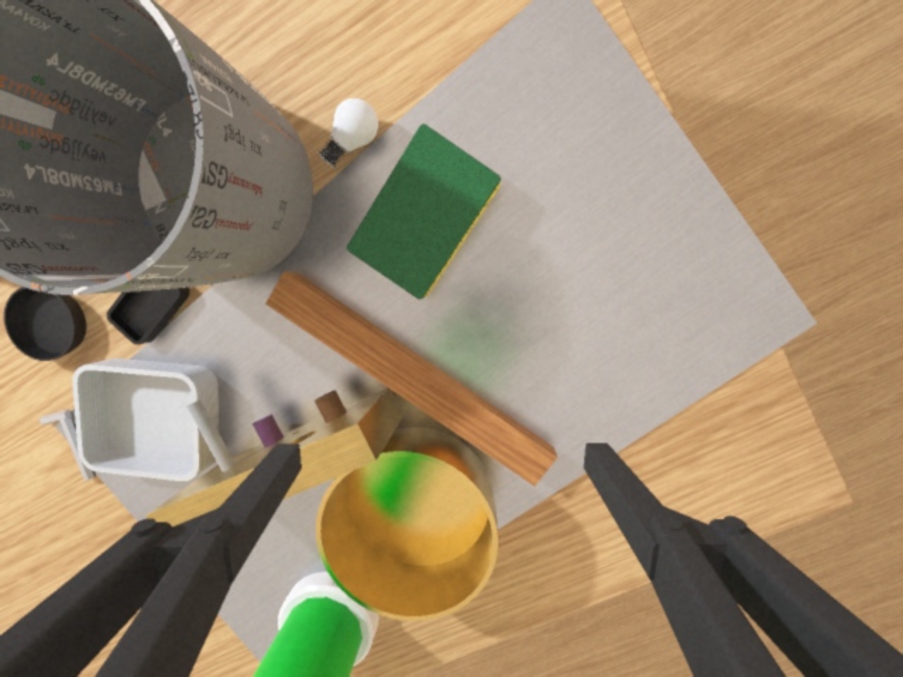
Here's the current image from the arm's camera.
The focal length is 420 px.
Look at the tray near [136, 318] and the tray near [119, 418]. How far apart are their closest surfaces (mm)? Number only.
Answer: 17
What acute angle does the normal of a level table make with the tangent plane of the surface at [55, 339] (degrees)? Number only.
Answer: 90
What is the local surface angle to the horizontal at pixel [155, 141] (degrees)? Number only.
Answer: 0
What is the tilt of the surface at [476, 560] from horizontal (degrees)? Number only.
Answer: 87
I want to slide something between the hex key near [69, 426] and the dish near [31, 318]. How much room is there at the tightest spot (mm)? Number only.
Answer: 50
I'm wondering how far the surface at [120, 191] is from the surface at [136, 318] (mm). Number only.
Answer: 106
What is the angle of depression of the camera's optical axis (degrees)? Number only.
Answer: 80
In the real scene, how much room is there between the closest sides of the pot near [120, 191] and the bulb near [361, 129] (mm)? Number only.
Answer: 13
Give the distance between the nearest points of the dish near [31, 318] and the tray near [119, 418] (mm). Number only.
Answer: 25
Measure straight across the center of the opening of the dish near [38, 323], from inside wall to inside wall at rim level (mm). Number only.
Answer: 64
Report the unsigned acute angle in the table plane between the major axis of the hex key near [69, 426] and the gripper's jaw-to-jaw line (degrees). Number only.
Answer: 74
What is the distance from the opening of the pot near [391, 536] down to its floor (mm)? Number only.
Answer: 54
